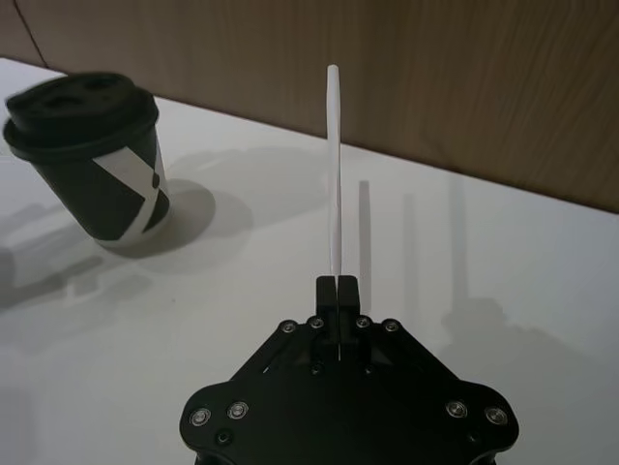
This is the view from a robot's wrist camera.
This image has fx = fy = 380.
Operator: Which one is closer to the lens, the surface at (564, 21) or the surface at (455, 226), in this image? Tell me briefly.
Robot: The surface at (564, 21) sits closer.
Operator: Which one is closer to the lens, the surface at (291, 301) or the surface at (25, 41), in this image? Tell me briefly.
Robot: The surface at (291, 301) sits closer.
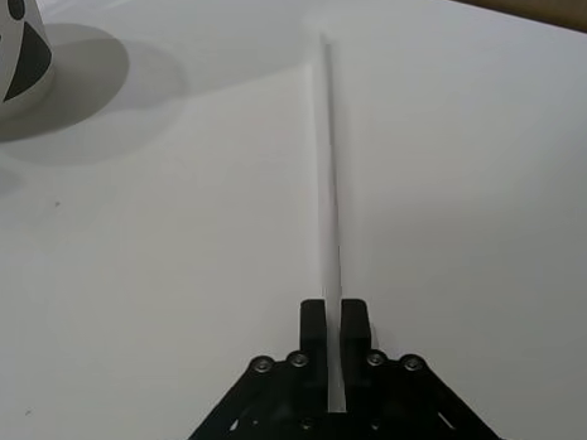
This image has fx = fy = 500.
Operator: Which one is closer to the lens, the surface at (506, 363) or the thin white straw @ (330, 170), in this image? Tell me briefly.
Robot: The surface at (506, 363) sits closer.
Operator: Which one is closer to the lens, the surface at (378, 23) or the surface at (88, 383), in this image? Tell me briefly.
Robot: The surface at (88, 383) sits closer.
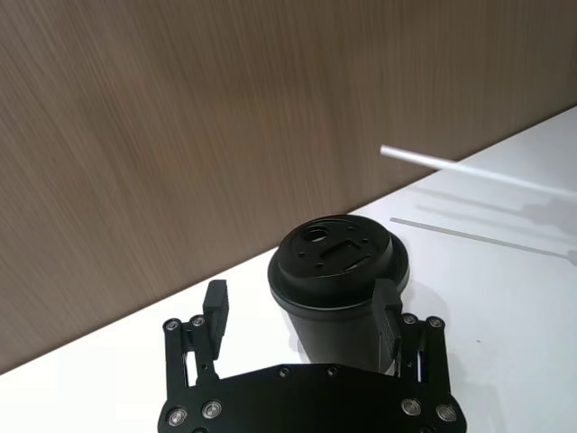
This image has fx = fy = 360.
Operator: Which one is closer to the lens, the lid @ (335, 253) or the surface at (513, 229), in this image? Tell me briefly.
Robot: The lid @ (335, 253) sits closer.
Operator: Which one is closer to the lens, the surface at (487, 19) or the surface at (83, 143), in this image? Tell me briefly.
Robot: The surface at (83, 143) sits closer.
